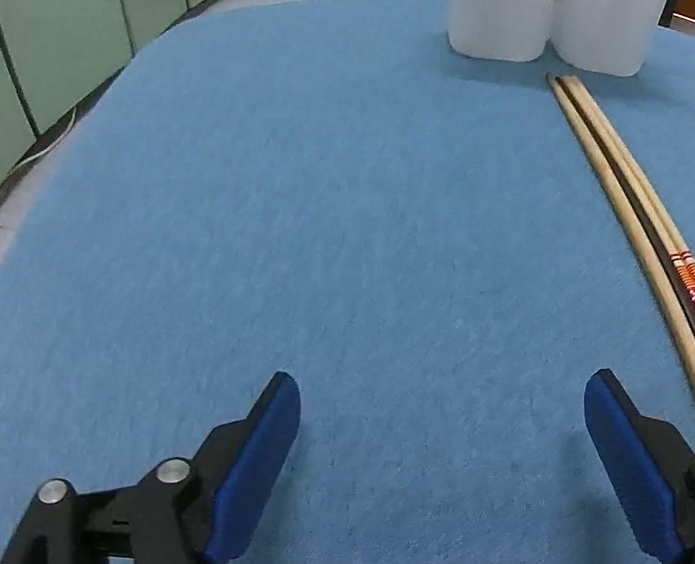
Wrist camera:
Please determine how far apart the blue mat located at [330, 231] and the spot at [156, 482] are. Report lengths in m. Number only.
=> 0.121
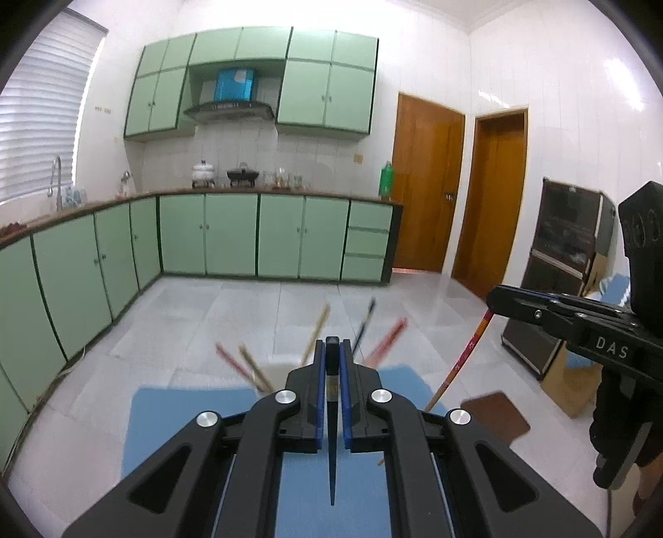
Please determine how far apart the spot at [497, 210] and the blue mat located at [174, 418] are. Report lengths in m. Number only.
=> 2.849
